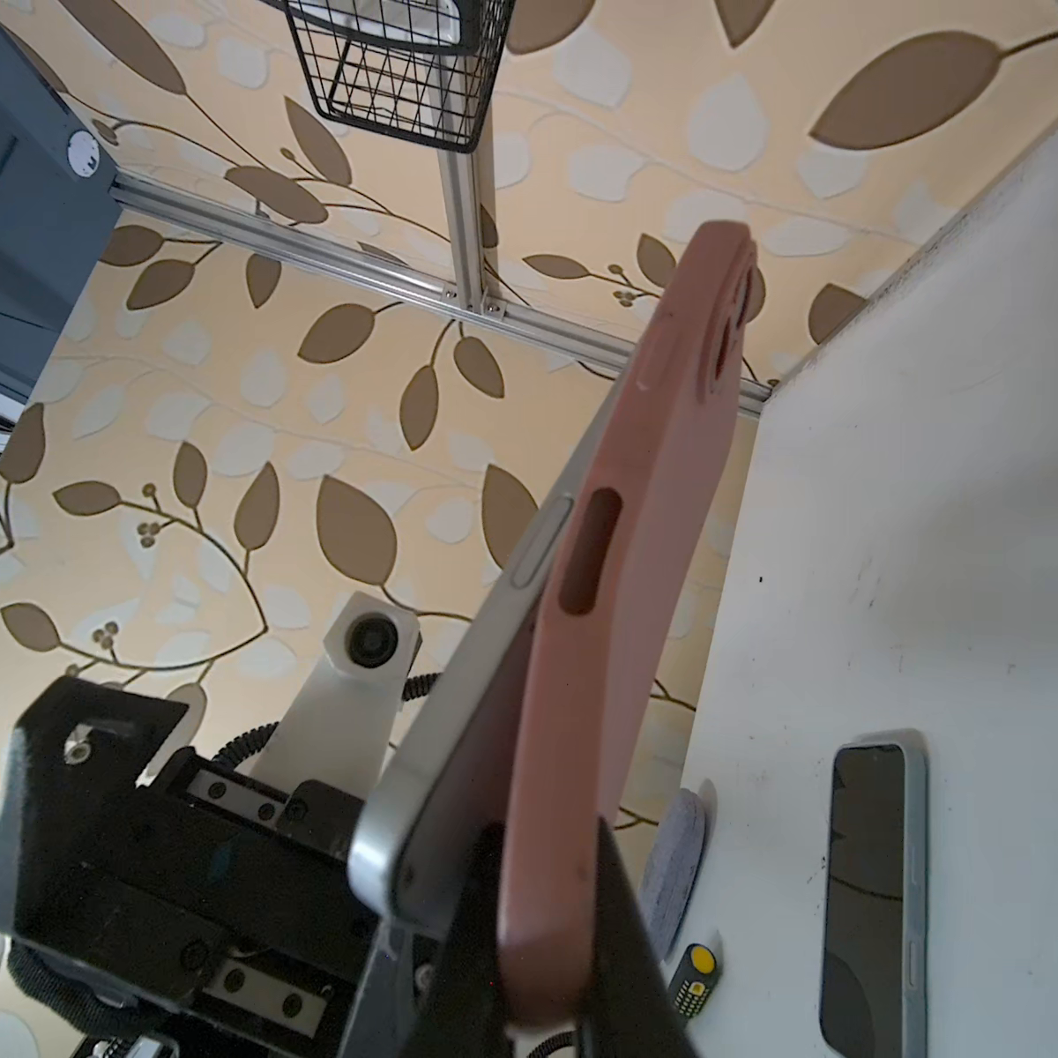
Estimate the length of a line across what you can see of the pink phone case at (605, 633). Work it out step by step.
Real size ≈ 12.9 cm
Edge pixels: (507, 1007), (714, 222)
Size in pixels = √((714 - 507)² + (1007 - 222)²) = 812 px
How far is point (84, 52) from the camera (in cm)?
62.9
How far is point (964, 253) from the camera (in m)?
0.42
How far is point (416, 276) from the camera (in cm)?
83.2
